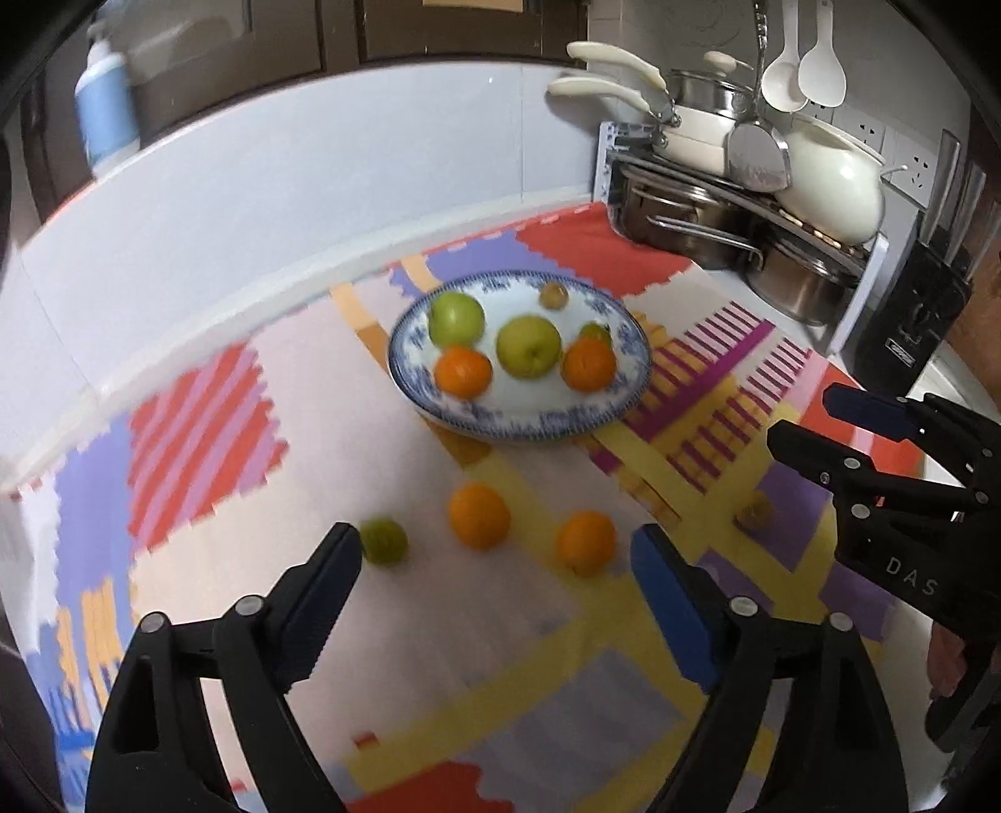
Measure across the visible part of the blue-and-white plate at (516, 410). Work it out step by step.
True size ≈ 21.6 cm
Edge pixels: (388, 355), (650, 355)
Size in pixels = 650 − 388 = 262 px
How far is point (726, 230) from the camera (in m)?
0.387
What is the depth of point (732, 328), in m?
0.351
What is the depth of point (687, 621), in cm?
7.1
